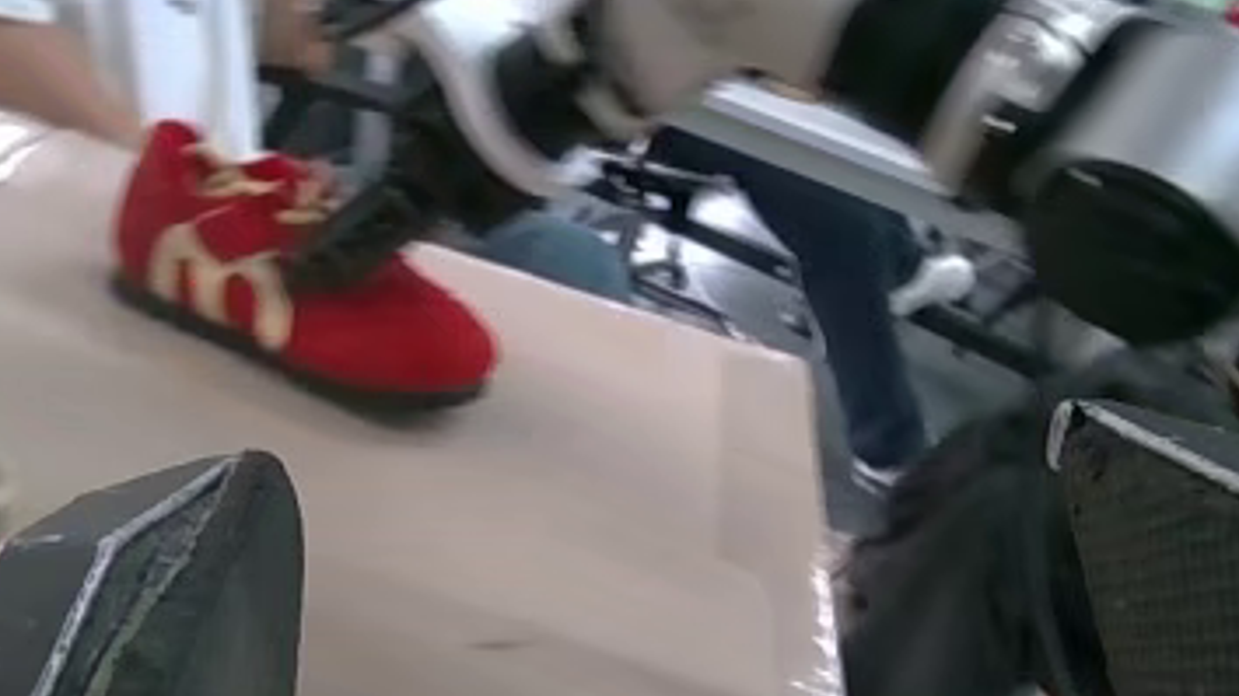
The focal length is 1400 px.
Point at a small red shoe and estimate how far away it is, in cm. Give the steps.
Position in the image: (397, 348)
Edges: (127, 192), (492, 362)
Span in the image = sqrt((492 - 127)^2 + (362 - 192)^2) = 403 px
Physical span ≈ 15.2 cm
Distance = focal length * physical span / span in the image = 1400 * 15.2 / 403 = 52.8 cm
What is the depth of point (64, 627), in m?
0.07
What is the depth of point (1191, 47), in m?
0.36
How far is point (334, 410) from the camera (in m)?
0.51
